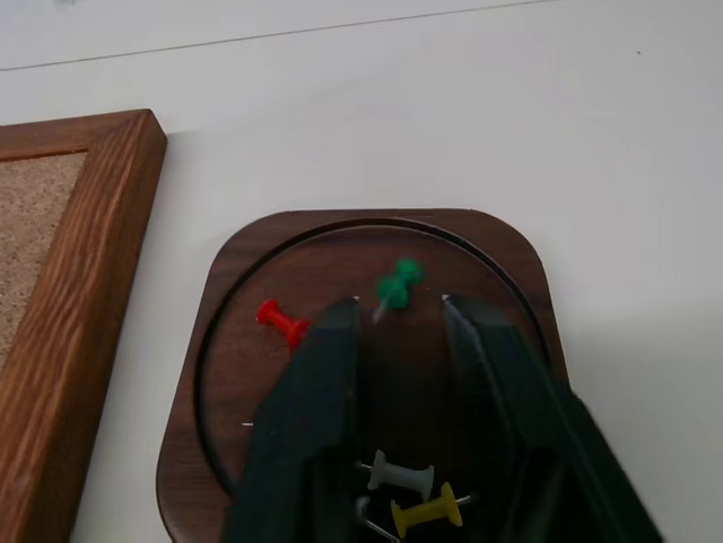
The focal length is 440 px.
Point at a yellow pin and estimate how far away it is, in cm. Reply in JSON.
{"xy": [429, 513], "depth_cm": 8.5}
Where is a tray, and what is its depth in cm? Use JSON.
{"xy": [220, 451], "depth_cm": 9.8}
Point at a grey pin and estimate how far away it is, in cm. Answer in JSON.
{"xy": [401, 474], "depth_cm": 8.9}
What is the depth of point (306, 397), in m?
0.067
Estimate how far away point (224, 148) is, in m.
0.175
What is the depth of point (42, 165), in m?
0.160
